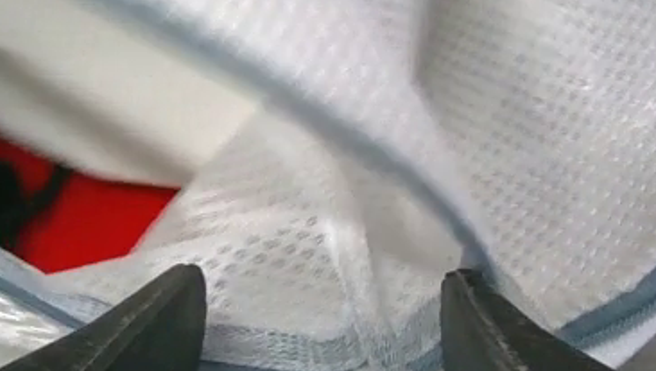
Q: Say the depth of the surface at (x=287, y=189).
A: 16.6 centimetres
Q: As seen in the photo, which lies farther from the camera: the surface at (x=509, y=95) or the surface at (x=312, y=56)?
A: the surface at (x=509, y=95)
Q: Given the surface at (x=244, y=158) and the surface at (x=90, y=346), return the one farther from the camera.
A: the surface at (x=244, y=158)
